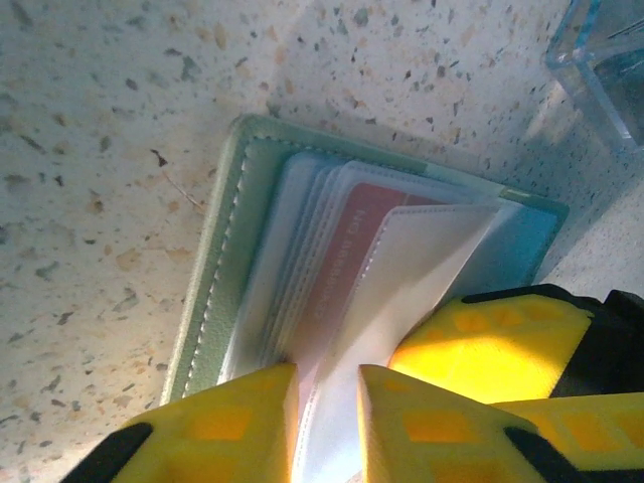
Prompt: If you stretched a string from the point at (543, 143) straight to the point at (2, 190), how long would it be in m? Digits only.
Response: 0.157

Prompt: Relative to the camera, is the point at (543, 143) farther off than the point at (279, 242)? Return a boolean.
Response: True

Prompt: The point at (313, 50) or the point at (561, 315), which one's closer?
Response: point at (313, 50)

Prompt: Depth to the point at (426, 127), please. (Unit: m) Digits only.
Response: 0.101

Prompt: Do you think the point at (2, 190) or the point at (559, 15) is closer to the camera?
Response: point at (2, 190)

